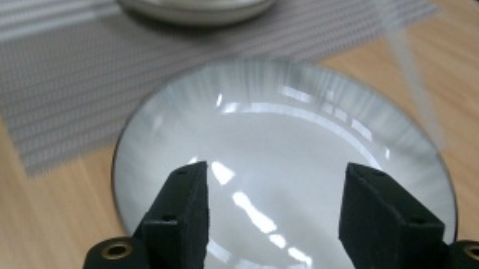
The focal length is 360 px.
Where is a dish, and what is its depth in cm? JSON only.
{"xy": [189, 10], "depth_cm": 28.6}
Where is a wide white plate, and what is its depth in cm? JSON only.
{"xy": [276, 119], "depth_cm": 24.3}
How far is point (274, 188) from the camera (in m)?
0.214
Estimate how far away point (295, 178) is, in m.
0.219
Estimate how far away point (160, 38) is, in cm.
31.2
